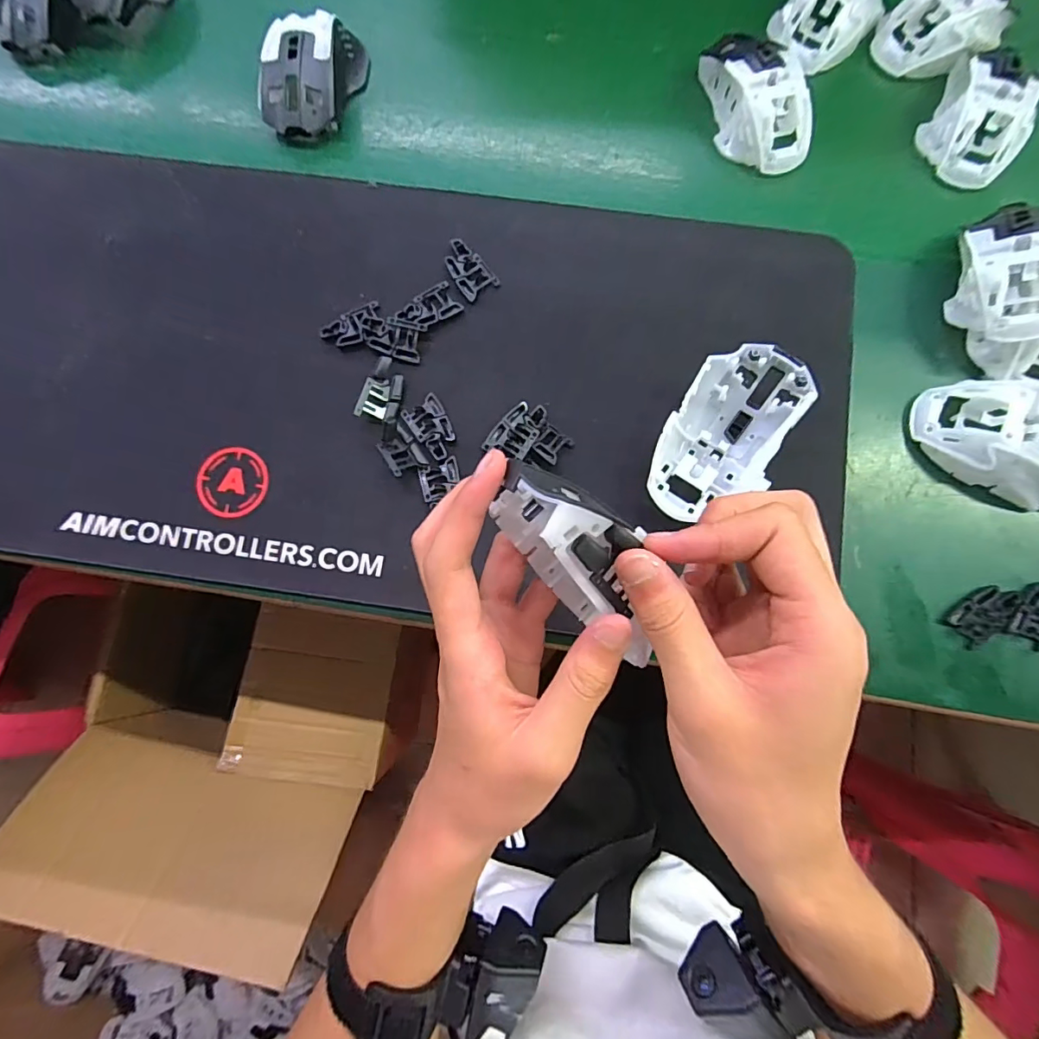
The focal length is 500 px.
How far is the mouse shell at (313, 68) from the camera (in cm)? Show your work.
Edges: (314, 11), (313, 142)
Physical span ≈ 10.0 cm
Span in pixels = √((314 − 313)² + (142 − 11)²) = 131 px
Distance from the camera = focal length × physical span / span in pixels = 500 × 10.0 / 131 = 38.2 cm
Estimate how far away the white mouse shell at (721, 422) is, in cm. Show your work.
Edges: (774, 346), (680, 522)
Physical span ≈ 12.5 cm
Span in pixels = √((774 − 680)² + (522 − 346)²) = 200 px
Distance from the camera = focal length × physical span / span in pixels = 500 × 12.5 / 200 = 31.2 cm
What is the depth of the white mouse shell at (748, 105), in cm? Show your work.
Edges: (756, 37), (757, 172)
Physical span ≈ 10.1 cm
Span in pixels = √((757 − 756)² + (172 − 37)²) = 135 px
Distance from the camera = focal length × physical span / span in pixels = 500 × 10.1 / 135 = 37.4 cm
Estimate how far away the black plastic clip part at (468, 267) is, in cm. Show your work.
Edges: (450, 240), (489, 288)
Physical span ≈ 4.3 cm
Span in pixels = √((489 − 450)² + (288 − 240)²) = 62 px
Distance from the camera = focal length × physical span / span in pixels = 500 × 4.3 / 62 = 34.7 cm
